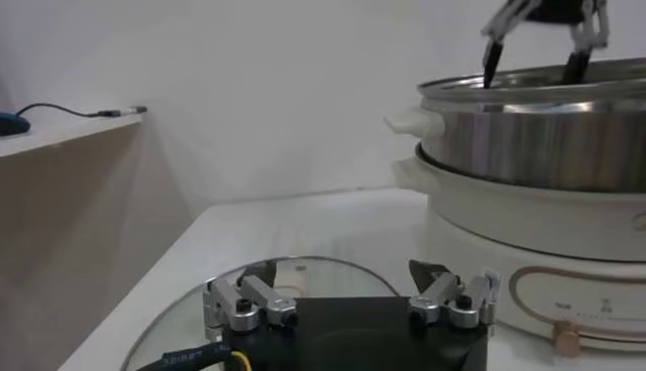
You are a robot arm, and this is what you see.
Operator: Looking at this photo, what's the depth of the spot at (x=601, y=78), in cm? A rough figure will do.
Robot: Approx. 40 cm.
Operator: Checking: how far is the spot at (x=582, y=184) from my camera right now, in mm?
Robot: Approx. 230 mm.
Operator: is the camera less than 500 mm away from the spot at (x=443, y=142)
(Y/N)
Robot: Y.
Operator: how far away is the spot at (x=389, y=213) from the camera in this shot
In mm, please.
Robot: Approx. 584 mm.
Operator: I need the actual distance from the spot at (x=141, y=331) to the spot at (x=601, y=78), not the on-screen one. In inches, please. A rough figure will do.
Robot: Approx. 24 in.
